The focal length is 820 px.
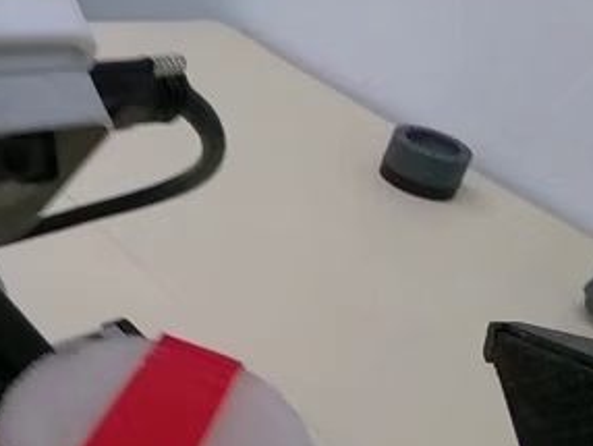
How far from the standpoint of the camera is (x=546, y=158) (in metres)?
0.70

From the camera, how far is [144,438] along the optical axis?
0.10 metres

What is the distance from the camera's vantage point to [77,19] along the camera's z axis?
0.414ft

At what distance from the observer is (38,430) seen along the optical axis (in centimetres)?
9.4

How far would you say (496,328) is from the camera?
10.8 cm

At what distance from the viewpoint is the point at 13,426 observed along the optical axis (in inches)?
3.74

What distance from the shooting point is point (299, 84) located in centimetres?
79.5

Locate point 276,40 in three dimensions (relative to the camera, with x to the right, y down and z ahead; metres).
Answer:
(-0.022, -0.182, 0.842)

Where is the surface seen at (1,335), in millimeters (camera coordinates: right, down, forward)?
(-57, 22, 151)

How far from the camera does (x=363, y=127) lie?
745 mm

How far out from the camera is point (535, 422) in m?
0.10
